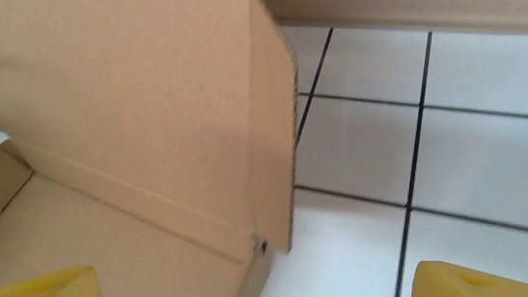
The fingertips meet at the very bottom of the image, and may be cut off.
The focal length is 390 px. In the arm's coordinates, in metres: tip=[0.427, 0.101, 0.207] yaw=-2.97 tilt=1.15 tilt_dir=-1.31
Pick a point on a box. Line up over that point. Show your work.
Box: at (106, 33)
Where the gripper would land: below the picture
Error right in the picture ≈ -0.080 m
Error up in the picture ≈ 0.142 m
Picture right, in the arm's axes = (cos(yaw), sin(yaw)) = (cos(-2.97), sin(-2.97)) = (-0.985, -0.171)
Picture up, in the arm's axes = (-sin(yaw), cos(yaw)) = (0.171, -0.985)
Move = error right × picture right + error up × picture up = -0.080 × (-0.985, -0.171) + 0.142 × (0.171, -0.985) = (0.103, -0.126) m
Goal = tip + move = (0.427, 0.101) + (0.103, -0.126) = (0.530, -0.025) m
Length of the move = √(0.103² + (-0.126)²) = 0.163 m
Lined up before the move (within 0.02 m)? 0.163 ≥ 0.02, so no
